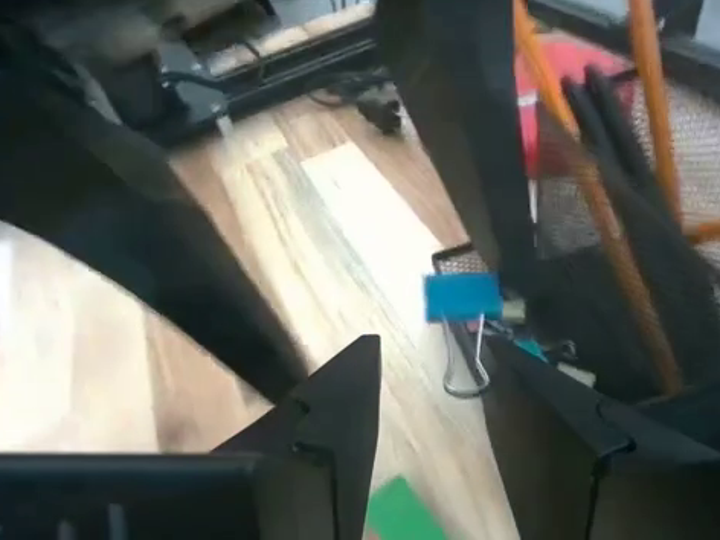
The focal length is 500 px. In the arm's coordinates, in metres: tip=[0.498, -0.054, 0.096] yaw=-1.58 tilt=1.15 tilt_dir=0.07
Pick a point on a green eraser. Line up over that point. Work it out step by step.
Green eraser: at (400, 517)
Spot straight below the gripper: (431, 353)
Error right in the image ≈ -0.022 m
Error up in the image ≈ 0.001 m
Image right, in the arm's axes = (cos(yaw), sin(yaw)) = (cos(-1.58), sin(-1.58)) = (-0.009, -1.000)
Image up, in the arm's axes = (-sin(yaw), cos(yaw)) = (1.000, -0.009)
Move = error right × image right + error up × image up = -0.022 × (-0.009, -1.000) + 0.001 × (1.000, -0.009) = (0.001, 0.022) m
Target = tip + move = (0.498, -0.054) + (0.001, 0.022) = (0.499, -0.032) m
Distance to move = √(0.001² + 0.022²) = 0.022 m
Lined up before moving (within 0.02 m)? 0.022 ≥ 0.02, so no
